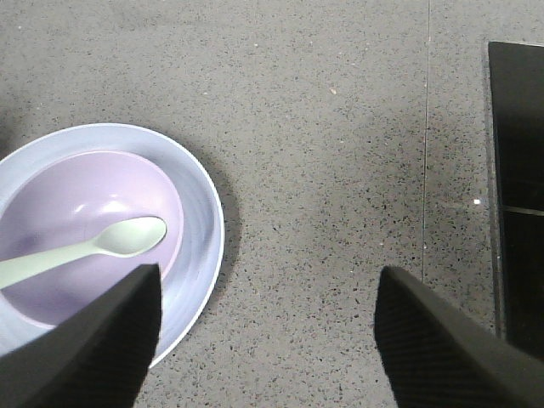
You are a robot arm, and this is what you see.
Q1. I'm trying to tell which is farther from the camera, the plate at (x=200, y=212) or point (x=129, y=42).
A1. It would be point (x=129, y=42).

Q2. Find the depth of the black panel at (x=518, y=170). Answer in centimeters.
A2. The black panel at (x=518, y=170) sits about 37.3 cm away.

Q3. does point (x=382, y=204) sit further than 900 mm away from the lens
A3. No.

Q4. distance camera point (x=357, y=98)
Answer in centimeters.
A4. Its depth is about 41.9 cm.

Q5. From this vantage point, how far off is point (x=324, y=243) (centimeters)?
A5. Looks like 34.9 cm.

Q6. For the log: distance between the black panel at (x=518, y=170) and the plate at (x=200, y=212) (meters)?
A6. Estimated: 0.280 m.

